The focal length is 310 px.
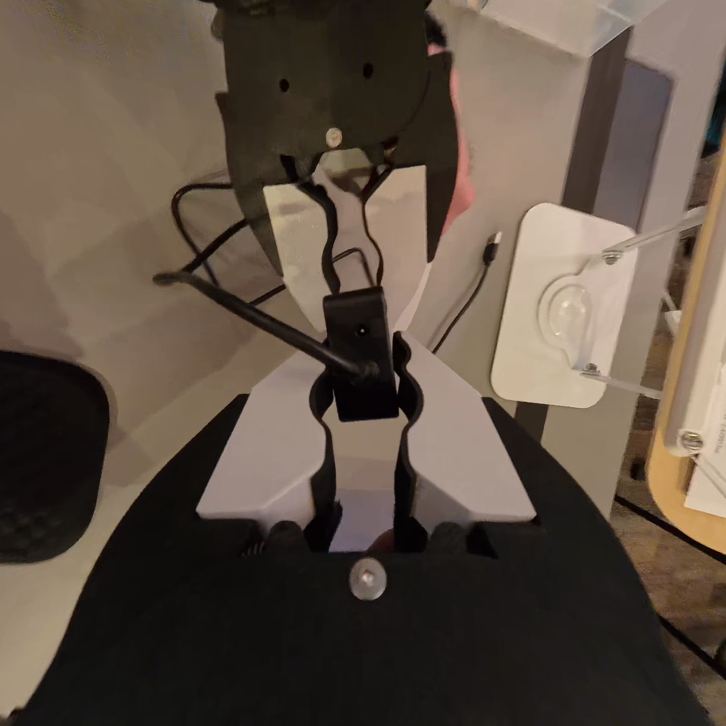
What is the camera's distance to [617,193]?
1.223 feet

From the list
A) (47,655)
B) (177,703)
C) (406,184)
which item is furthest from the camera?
(47,655)

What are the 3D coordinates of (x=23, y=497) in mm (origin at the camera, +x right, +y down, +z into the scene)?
(-292, 116, 272)

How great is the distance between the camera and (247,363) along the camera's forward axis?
0.314 metres

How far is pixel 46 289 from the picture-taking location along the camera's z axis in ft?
0.895

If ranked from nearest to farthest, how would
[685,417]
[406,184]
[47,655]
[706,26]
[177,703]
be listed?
[177,703], [406,184], [685,417], [47,655], [706,26]

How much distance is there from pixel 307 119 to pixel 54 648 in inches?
19.79

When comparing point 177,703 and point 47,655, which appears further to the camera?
point 47,655

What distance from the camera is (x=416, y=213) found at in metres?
0.136

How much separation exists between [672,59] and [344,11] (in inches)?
20.11

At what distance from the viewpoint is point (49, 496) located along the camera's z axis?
277mm

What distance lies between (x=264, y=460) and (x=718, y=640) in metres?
3.157

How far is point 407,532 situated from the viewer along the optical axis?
349 mm

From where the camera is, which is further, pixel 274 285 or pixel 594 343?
pixel 594 343

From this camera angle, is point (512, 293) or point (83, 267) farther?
point (512, 293)

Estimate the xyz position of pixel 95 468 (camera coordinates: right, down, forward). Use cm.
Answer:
(-24.6, 9.7, 29.0)

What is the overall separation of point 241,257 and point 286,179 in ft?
0.614

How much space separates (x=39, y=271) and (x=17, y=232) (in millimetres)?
33

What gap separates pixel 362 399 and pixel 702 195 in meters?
2.079

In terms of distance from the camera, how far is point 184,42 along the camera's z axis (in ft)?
0.885

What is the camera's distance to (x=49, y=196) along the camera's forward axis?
0.265 m

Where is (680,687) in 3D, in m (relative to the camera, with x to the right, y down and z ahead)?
(0.043, 0.044, 0.042)

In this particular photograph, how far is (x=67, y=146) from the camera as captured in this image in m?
0.263
